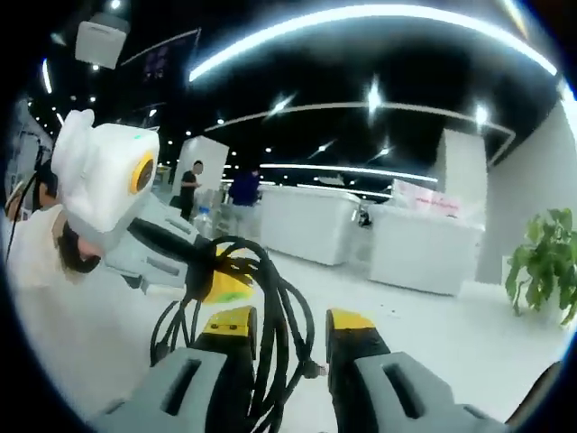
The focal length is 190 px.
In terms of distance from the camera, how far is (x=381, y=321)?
11.50 inches

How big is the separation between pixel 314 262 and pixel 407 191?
43.4 cm

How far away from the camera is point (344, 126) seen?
342.3 cm

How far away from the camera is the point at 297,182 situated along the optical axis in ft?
16.207

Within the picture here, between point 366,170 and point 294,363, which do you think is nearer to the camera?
point 294,363

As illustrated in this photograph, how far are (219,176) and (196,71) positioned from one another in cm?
319.3

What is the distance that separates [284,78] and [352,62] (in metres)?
1.107

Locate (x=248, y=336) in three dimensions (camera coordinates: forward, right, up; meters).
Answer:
(0.074, -0.023, -0.056)

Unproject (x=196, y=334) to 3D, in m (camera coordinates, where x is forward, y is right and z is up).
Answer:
(0.176, -0.124, -0.143)

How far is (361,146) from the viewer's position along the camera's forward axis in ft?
12.706

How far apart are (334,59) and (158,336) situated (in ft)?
9.608

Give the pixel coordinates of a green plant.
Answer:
(545, 262)

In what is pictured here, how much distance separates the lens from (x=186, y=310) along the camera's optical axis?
0.218 m

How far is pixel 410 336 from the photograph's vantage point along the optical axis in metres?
0.230

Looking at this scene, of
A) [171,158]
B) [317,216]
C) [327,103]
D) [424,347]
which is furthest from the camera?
[171,158]

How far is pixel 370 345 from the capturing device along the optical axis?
0.064 m

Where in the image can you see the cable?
(279, 298)

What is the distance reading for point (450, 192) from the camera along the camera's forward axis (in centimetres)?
199.7

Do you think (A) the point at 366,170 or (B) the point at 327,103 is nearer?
(B) the point at 327,103
